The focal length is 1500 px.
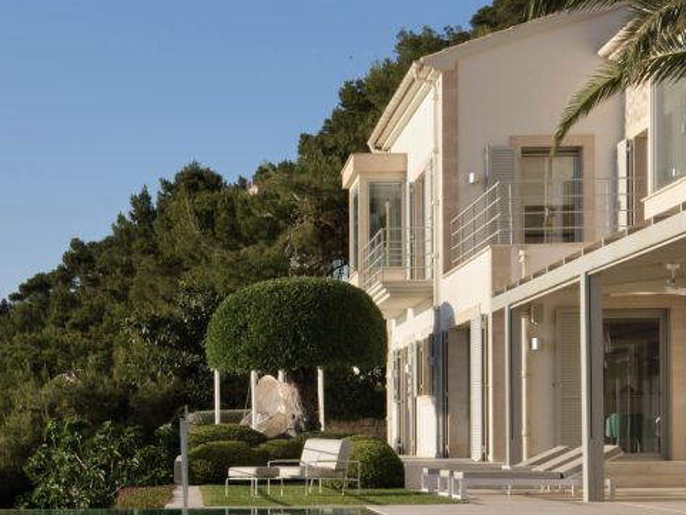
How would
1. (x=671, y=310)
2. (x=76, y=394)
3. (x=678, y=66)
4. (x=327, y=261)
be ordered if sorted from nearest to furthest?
(x=678, y=66)
(x=671, y=310)
(x=76, y=394)
(x=327, y=261)

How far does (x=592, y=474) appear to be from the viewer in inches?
741

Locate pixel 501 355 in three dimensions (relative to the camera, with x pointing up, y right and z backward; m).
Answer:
(-1.58, 2.54, -24.49)

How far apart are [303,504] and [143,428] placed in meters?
10.5

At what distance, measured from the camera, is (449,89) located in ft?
88.0

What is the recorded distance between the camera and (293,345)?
27.2m

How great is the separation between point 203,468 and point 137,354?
11.7 meters

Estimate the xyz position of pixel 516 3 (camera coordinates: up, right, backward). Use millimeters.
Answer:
(2476, 1692, -14730)

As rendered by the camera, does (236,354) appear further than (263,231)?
No

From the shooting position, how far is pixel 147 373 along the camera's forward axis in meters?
33.6

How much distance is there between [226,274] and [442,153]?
18.7 metres

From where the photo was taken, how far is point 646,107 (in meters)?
24.3

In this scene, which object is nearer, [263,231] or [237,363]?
[237,363]

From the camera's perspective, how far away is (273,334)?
27.1m

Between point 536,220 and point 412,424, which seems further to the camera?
point 412,424

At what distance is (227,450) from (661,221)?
10292mm

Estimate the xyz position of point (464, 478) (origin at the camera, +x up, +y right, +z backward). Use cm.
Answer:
(-286, 156, -1965)

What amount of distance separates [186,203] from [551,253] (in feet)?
101

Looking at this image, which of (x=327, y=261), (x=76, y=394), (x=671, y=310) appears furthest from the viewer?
(x=327, y=261)

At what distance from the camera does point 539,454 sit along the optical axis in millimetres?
22997

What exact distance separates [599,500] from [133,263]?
4568 cm

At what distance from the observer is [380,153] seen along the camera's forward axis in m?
32.8

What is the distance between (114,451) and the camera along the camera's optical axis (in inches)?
1010
